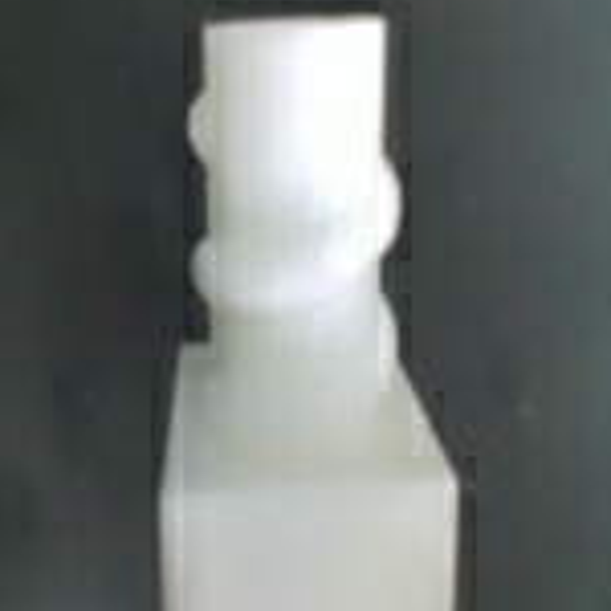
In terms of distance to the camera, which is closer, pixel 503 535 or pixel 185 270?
pixel 185 270

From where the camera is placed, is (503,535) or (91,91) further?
(503,535)

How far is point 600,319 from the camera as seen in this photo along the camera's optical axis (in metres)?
0.153

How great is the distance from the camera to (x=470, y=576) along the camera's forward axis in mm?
159

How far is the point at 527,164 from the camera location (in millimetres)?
145

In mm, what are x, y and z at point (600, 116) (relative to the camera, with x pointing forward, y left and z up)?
(145, -63, 23)

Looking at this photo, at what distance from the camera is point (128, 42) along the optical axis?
0.129m

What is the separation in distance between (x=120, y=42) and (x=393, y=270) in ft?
0.211

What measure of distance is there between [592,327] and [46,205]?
0.122 metres

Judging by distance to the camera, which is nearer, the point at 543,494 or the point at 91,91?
the point at 91,91

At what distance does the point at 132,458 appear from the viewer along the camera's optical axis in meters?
0.143

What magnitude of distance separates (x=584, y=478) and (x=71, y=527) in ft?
0.398

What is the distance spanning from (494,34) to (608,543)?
3.03 inches

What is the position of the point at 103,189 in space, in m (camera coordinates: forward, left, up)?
(0.133, 0.042, 0.014)

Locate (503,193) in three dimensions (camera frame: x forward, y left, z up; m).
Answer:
(0.145, -0.043, 0.014)

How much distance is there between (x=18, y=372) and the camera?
0.137 m

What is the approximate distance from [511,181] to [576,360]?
0.030 meters

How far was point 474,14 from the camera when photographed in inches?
5.43

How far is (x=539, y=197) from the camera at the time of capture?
0.480ft

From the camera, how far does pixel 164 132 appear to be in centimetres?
13.3
